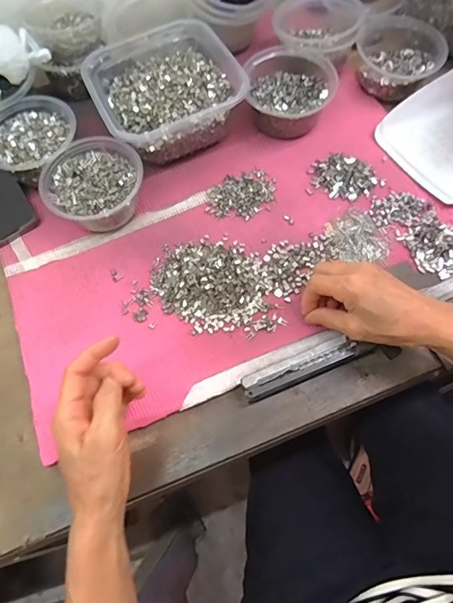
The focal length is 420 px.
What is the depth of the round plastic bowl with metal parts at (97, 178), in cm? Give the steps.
Edges: (38, 184), (141, 184)
True size ≈ 12.3 cm
Size in pixels = 141 − 38 = 103 px
Distance from the camera = focal length × true size ÷ size in pixels = 420 × 12.3 ÷ 103 = 50.2 cm
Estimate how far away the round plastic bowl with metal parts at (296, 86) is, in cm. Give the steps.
Edges: (249, 92), (336, 92)
True size ≈ 11.2 cm
Size in pixels = 336 − 249 = 87 px
Distance from the camera = focal length × true size ÷ size in pixels = 420 × 11.2 ÷ 87 = 54.1 cm
